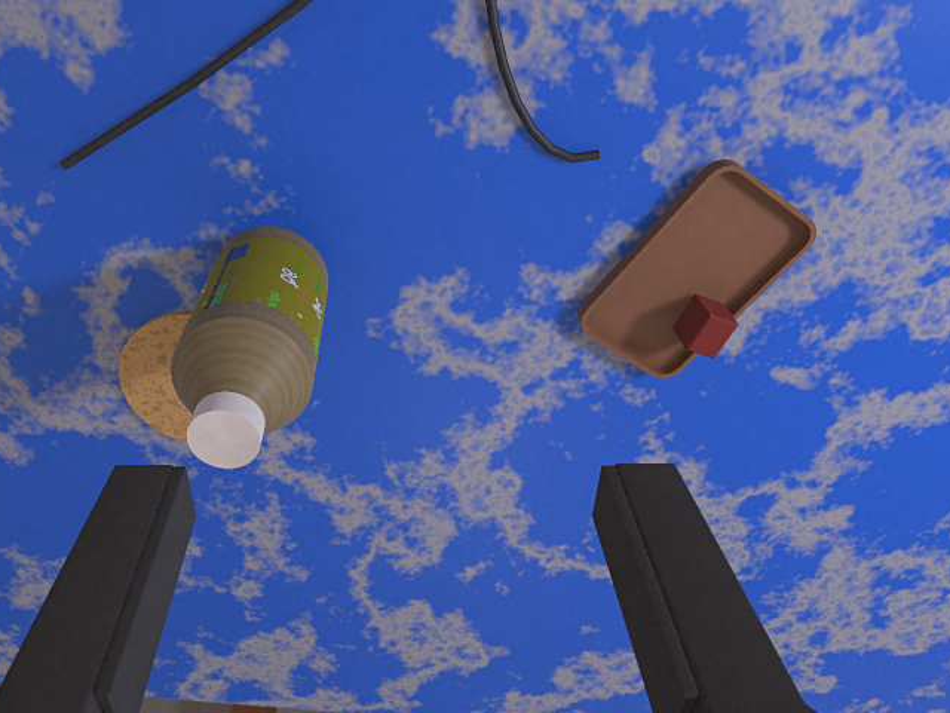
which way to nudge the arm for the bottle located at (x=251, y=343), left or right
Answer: Left.
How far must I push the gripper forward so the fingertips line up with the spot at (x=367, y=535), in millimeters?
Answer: About 286mm.
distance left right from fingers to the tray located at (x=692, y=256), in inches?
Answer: 6.6in to the right.
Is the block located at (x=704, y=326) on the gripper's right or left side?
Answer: Right.
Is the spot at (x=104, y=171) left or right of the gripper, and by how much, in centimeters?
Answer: 15.0cm to the left.
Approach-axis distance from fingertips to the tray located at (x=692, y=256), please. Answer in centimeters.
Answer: About 28.7cm.
